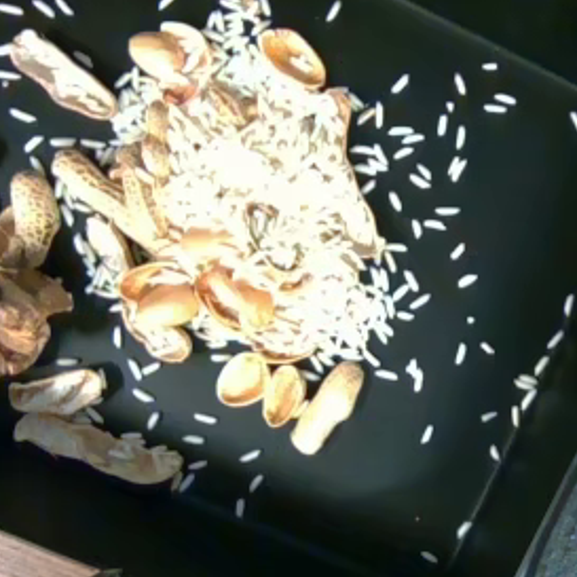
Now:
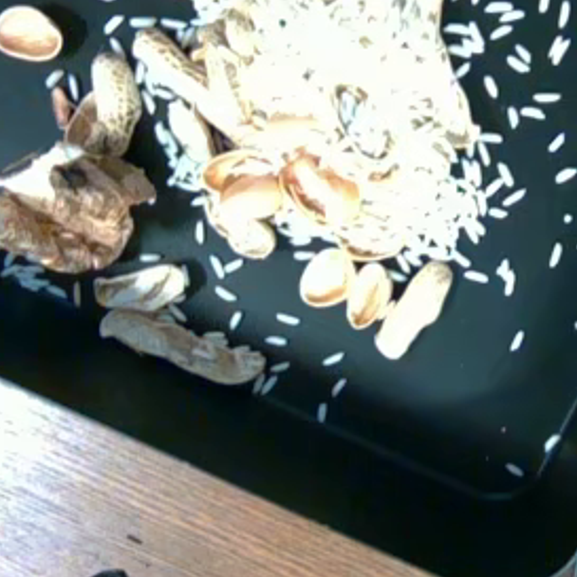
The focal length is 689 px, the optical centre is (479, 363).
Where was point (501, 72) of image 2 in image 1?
[405, 189]
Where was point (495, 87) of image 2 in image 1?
[399, 202]
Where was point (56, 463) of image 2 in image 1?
out of view
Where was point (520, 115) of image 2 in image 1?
[423, 226]
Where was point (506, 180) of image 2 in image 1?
[411, 286]
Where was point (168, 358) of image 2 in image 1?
[84, 460]
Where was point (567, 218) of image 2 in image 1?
[470, 320]
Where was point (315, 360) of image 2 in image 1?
[232, 457]
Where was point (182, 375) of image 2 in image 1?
[98, 476]
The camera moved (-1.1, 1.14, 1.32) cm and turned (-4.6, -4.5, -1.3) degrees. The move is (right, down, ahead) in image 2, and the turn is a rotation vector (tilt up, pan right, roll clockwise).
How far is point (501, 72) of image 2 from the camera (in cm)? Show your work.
Match in image 1: (405, 189)
Lens distortion: small
With the camera's turn undone = (405, 189) rotated by (4.6, 4.5, 1.3) degrees = (463, 129)
Shift in y = 129 - 72 = 57 px
Pixels from centre = 129 - 363 = -234 px
Depth = (focal length × move down - pixels from centre × move ahead) / shift = (689 × 1.14 - (-234) × 1.32) / 57 = (785.46 - (-308.88)) / 57 = 1094.34 / 57 = 19.2 cm
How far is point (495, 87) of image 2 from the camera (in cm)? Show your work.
Match in image 1: (399, 202)
Lens distortion: small
With the camera's turn undone = (399, 202) rotated by (4.6, 4.5, 1.3) degrees = (457, 142)
Shift in y = 142 - 87 = 55 px
Pixels from centre = 142 - 363 = -221 px
Depth = (focal length × move down - pixels from centre × move ahead) / shift = (689 × 1.14 - (-221) × 1.32) / 55 = (785.46 - (-291.72)) / 55 = 1077.18 / 55 = 19.6 cm
